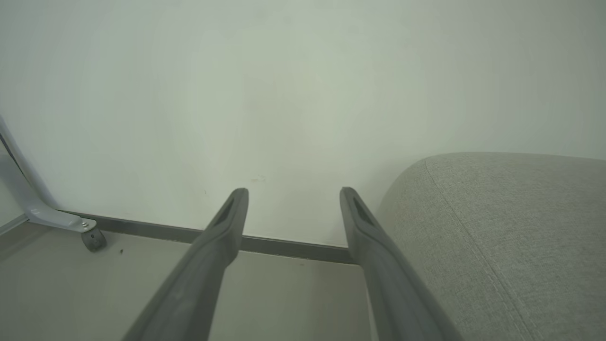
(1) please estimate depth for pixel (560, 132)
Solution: 0.351 m
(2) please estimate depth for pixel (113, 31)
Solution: 0.385 m
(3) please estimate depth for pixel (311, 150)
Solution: 0.439 m
